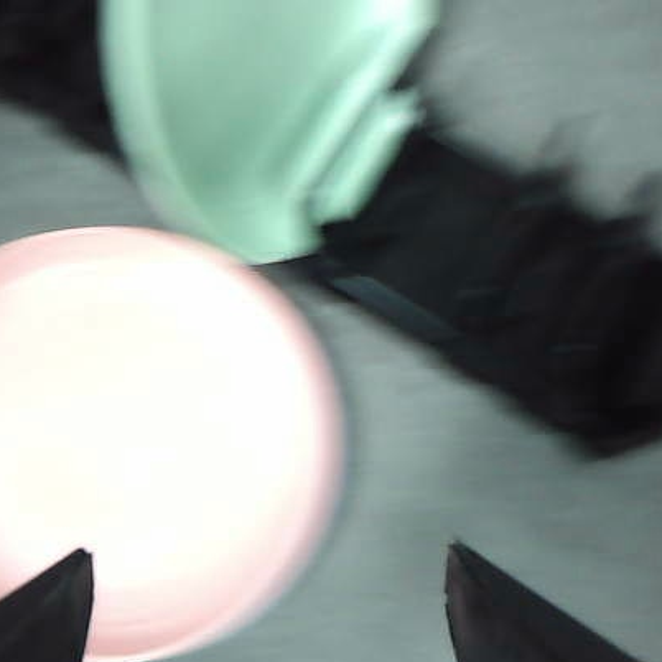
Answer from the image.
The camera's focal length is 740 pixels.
left or right from the gripper to the pink plate located at (x=99, y=435) - left
hand move to the green plate located at (x=256, y=116) - 0.2 in left, then 2.6 in up, then 10.4 in forward
forward end effector travel left to the pink plate located at (x=99, y=435) - 9.1 in
